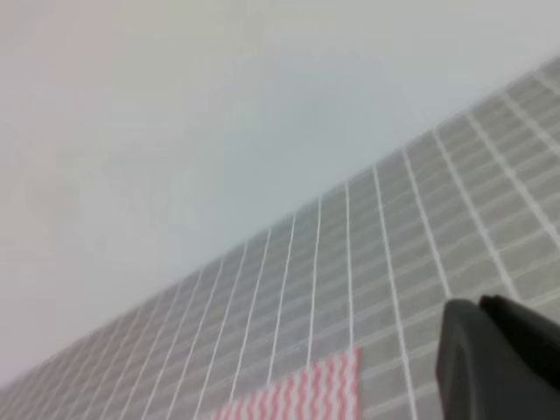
Tell me the distance between the camera and the spot at (284,350). Answer: 53.5 cm.
need distance the spot at (284,350) to the spot at (286,150) Answer: 29.6 cm.
is the spot at (88,236) more distant from the lens than the spot at (499,129)
Return a boolean. Answer: True
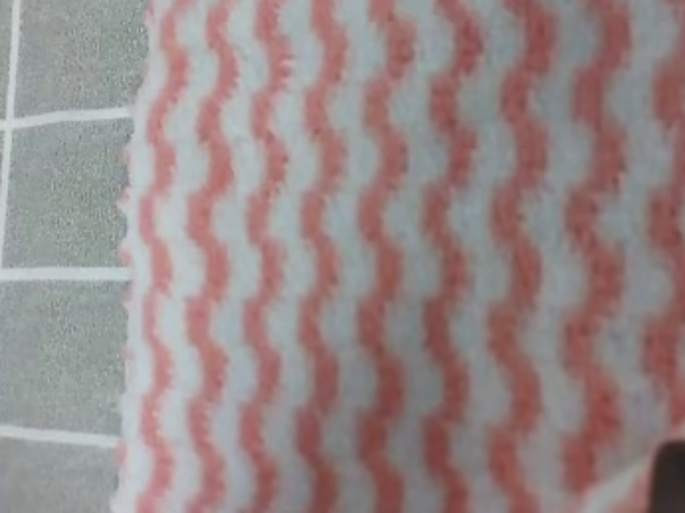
Tell me the distance between the camera and the spot at (250,498). Answer: 25.1 cm.
need distance the spot at (268,466) to the spot at (406,12) Answer: 9.7 cm.
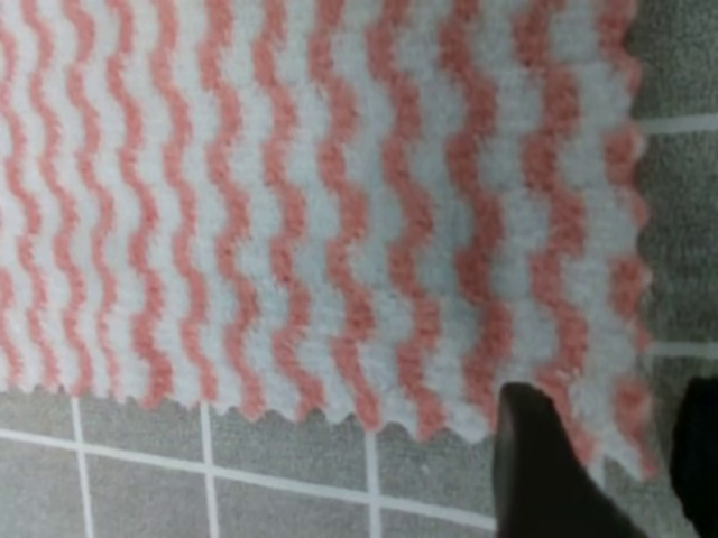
Tell me the distance between the camera and the spot at (279,274). Answer: 15.7 cm.
need distance the spot at (589,95) to the spot at (555,94) Answer: 0.6 cm.
